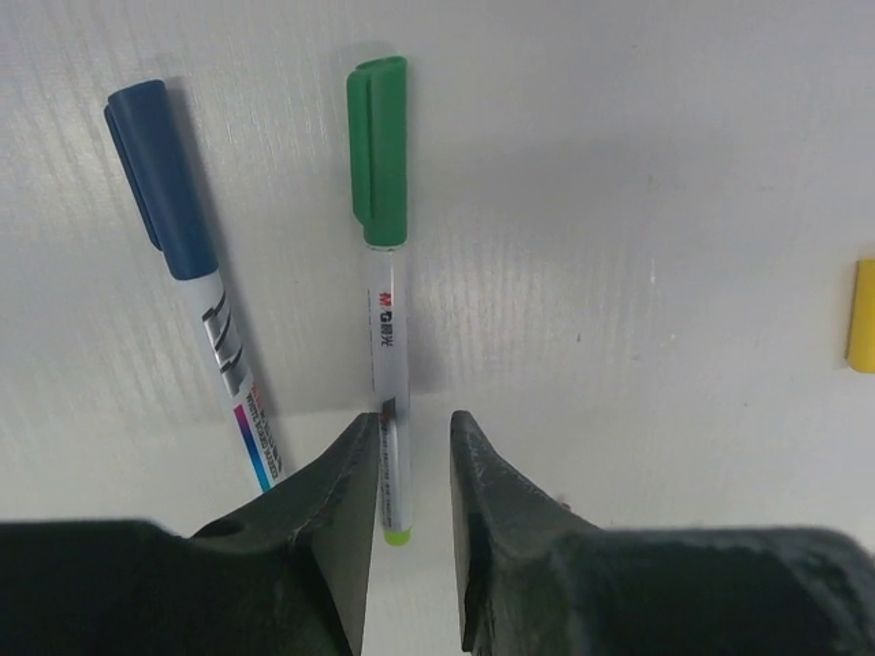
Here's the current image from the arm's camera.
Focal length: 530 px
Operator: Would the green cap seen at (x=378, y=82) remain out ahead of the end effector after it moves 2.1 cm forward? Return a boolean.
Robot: true
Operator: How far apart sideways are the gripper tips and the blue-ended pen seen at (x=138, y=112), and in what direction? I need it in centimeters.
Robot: 5 cm to the left
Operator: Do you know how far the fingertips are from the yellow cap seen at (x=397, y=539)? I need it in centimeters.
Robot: approx. 5 cm
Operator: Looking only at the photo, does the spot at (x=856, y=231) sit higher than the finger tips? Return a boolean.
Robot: true
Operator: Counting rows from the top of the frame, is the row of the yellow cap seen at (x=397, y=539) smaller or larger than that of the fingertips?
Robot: larger
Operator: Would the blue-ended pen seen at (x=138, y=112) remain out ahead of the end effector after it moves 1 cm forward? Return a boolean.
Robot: true
